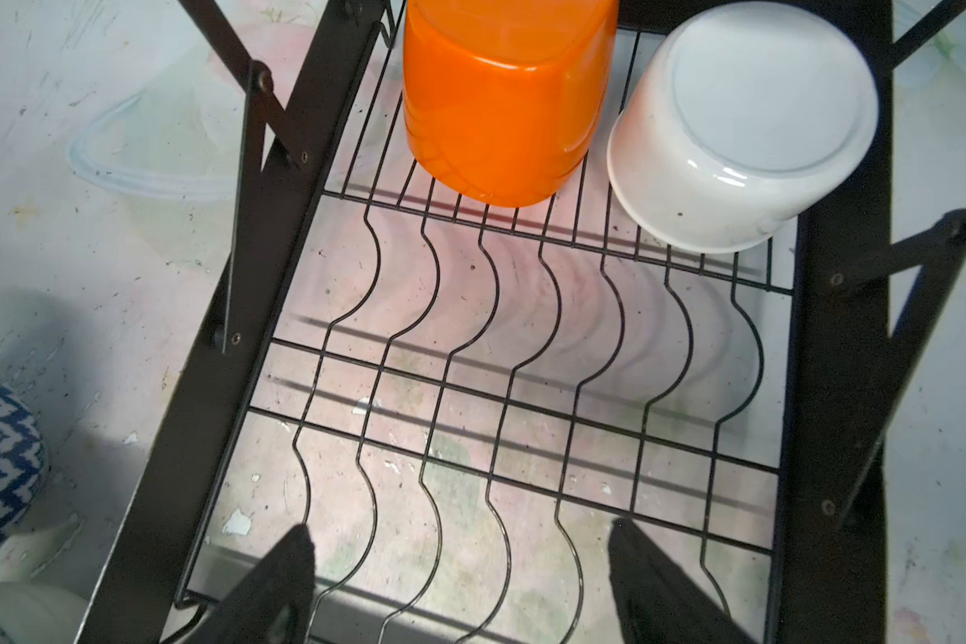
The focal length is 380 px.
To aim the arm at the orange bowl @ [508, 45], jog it 22 mm to the right and 114 mm up.
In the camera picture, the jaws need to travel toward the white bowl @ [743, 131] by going up.
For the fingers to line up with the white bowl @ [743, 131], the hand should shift 127 mm to the right.
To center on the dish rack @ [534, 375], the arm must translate right.
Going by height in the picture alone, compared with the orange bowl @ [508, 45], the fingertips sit lower.
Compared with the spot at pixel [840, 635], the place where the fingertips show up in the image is higher.
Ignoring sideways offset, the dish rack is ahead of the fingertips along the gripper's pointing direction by 120 mm.
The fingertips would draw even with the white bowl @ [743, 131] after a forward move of 123 mm.
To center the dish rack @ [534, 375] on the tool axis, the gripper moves 46 mm to the right and 35 mm down.
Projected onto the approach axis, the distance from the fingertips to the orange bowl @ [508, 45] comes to 127 mm.
